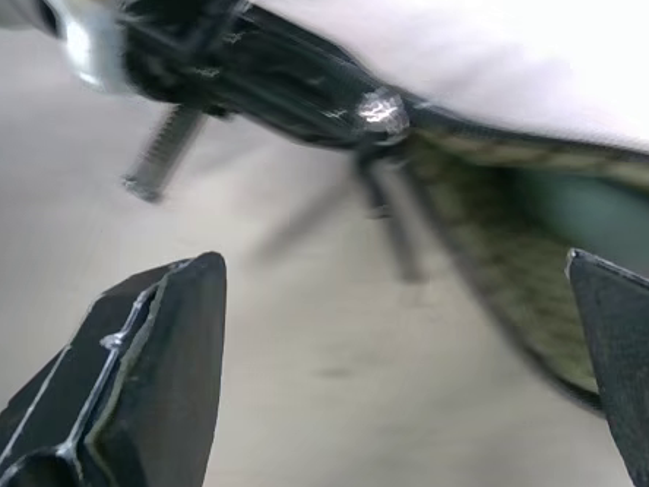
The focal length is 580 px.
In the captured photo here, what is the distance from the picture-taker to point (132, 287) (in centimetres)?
7.9

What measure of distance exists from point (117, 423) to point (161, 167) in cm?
15.9

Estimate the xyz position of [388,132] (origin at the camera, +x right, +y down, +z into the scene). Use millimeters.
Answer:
(19, -33, 168)

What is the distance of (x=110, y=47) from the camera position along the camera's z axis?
0.564 ft

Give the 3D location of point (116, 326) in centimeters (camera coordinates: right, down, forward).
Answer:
(-2.5, 1.0, 7.0)

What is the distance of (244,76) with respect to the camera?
0.167m

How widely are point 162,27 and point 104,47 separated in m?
0.027

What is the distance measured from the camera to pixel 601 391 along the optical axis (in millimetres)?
96

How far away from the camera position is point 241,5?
6.36 inches

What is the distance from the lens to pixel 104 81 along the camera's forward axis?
0.185 metres

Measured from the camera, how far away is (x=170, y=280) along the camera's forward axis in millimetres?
80

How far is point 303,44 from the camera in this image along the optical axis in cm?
16.6

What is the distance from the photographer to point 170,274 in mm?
82

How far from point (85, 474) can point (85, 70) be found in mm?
157

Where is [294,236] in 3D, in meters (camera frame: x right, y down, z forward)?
(-0.012, -0.003, 0.237)

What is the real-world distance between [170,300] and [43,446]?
0.023 metres
